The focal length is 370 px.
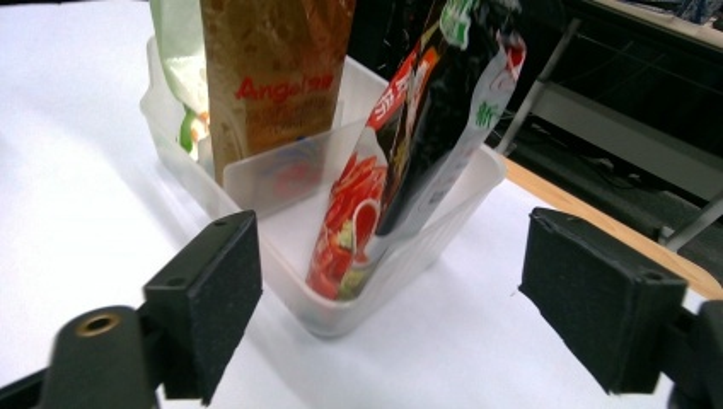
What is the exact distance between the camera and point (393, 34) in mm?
1632

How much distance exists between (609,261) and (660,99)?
1.982 meters

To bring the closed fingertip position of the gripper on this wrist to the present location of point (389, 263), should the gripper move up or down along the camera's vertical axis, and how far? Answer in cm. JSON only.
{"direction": "down", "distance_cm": 2.0}

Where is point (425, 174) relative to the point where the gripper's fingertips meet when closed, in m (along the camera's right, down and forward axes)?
(0.014, -0.017, 0.019)

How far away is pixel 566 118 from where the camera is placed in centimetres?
153.3

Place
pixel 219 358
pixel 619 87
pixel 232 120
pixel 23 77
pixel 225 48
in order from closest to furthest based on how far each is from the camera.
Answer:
1. pixel 219 358
2. pixel 225 48
3. pixel 232 120
4. pixel 23 77
5. pixel 619 87

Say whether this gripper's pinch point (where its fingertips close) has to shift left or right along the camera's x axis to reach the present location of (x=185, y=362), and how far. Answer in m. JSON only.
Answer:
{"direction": "left", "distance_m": 0.040}

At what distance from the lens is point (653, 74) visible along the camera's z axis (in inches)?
60.02

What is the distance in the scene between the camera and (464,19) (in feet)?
0.347

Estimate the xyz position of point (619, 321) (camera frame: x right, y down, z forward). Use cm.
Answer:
(4.8, 2.2, 6.8)

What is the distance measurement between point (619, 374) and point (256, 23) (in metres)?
0.194

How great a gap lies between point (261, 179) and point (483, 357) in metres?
0.183

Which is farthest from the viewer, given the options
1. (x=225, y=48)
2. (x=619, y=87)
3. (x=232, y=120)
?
(x=619, y=87)

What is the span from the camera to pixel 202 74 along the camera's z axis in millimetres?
259

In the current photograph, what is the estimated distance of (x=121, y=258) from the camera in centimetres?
22.9

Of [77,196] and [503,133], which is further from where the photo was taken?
[503,133]

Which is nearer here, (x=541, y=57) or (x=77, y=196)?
(x=77, y=196)

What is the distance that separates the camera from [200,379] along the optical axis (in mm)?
66

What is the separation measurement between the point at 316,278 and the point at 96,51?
37.0cm

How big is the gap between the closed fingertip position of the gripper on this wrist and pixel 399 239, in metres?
0.049

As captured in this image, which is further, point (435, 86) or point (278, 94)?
point (278, 94)

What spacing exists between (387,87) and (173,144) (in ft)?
0.475

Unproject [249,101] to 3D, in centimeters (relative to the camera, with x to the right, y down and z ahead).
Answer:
(-6.2, -5.7, 20.5)

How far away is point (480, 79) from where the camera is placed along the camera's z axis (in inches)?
4.36

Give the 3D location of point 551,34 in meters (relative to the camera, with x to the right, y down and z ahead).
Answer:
(0.884, -0.786, 1.705)

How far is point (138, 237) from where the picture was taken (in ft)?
0.795

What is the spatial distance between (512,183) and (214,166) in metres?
0.293
